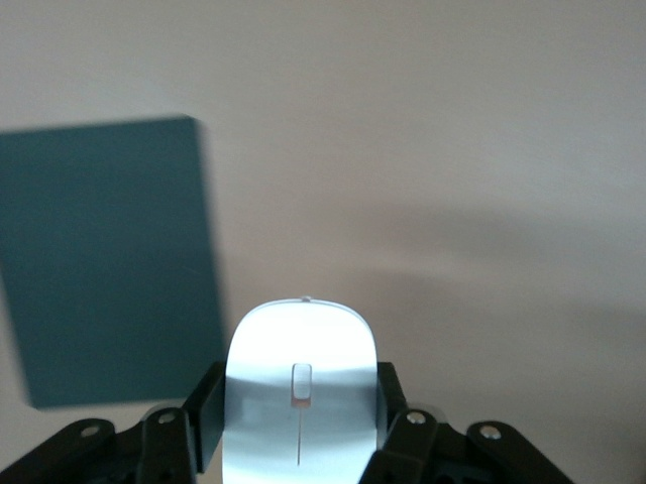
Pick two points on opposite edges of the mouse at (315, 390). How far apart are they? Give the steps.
Physical span ~ 5.5 cm
Opposite edges: (225, 390), (377, 390)
Span in the image = 377 - 225 = 152 px
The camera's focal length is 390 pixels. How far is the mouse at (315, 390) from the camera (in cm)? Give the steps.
Distance from the camera = focal length * physical span / span in the image = 390 * 5.5 / 152 = 14.1 cm
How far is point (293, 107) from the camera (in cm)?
26.0
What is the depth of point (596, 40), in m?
0.255
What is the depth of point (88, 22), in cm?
24.9
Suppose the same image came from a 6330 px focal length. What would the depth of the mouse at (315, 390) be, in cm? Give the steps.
Distance from the camera = focal length * physical span / span in the image = 6330 * 5.5 / 152 = 229.0 cm
